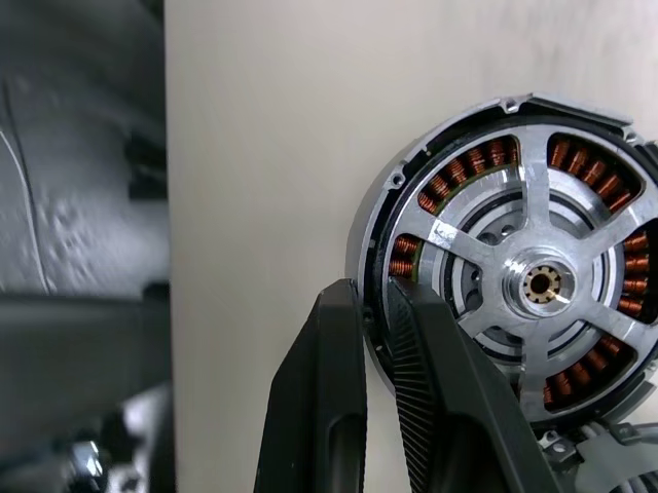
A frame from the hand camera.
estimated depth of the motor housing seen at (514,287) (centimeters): 10.3
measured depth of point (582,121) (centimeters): 10.4
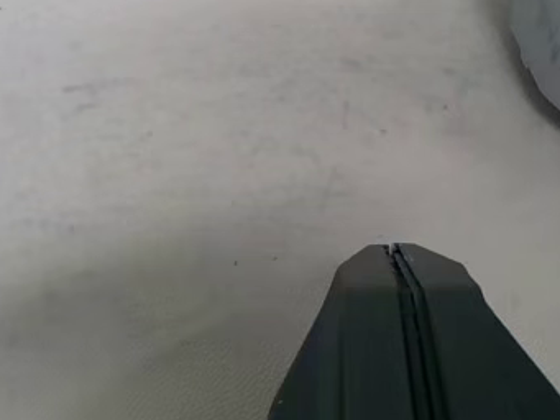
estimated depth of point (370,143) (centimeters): 14.8
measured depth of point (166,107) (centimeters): 15.6
